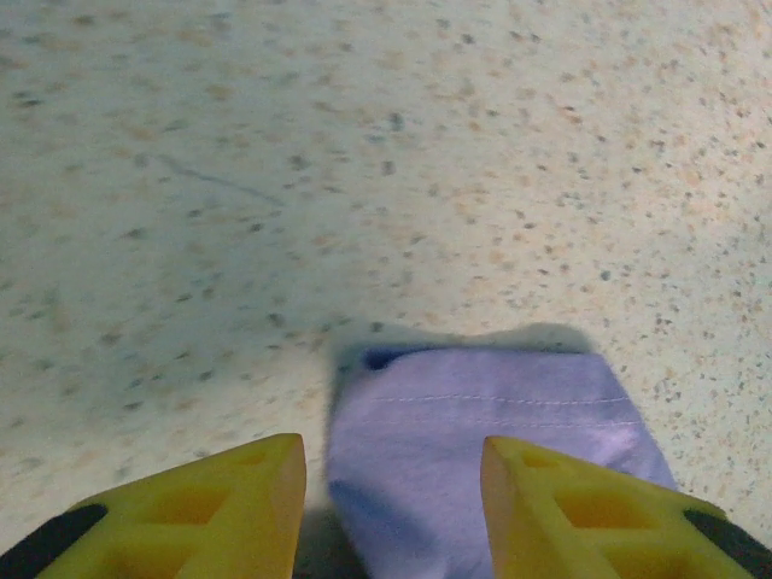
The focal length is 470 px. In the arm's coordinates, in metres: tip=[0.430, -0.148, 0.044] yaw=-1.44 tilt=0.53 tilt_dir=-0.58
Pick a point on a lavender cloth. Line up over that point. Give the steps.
Lavender cloth: pixel (414, 419)
Going straight down, the gripper lands at: (352, 413)
Gap right in the picture ≈ 0.017 m
Gap up in the picture ≈ -0.003 m
Picture right, in the arm's axes = (cos(yaw), sin(yaw)) = (cos(-1.44), sin(-1.44)) = (0.130, -0.991)
Picture up, in the arm's axes = (-sin(yaw), cos(yaw)) = (0.991, 0.130)
Move = gap right · picture right + gap up · picture up = 0.017 · (0.130, -0.991) + (-0.003) · (0.991, 0.130) = (-0.001, -0.017) m
Target = tip + move = (0.430, -0.148) + (-0.001, -0.017) = (0.429, -0.165) m
Length of the move = √((-0.001)² + (-0.017)²) = 0.017 m
Lined up before moving (within 0.02 m)? 0.017 < 0.02, so yes
